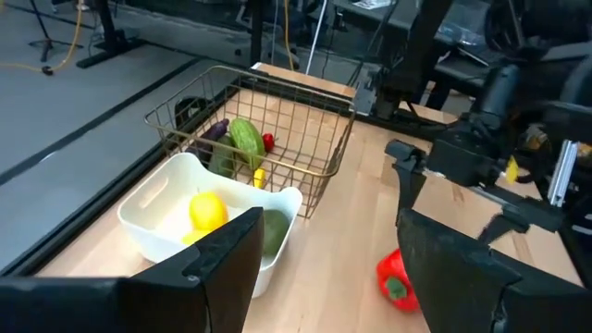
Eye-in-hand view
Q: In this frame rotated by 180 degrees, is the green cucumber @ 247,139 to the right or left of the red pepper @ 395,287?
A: Right
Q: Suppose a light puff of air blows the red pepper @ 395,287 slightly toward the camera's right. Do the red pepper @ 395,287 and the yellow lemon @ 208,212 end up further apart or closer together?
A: Further apart
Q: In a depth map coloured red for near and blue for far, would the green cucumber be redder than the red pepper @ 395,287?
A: No
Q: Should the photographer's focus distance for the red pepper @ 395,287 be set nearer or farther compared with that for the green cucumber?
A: Nearer
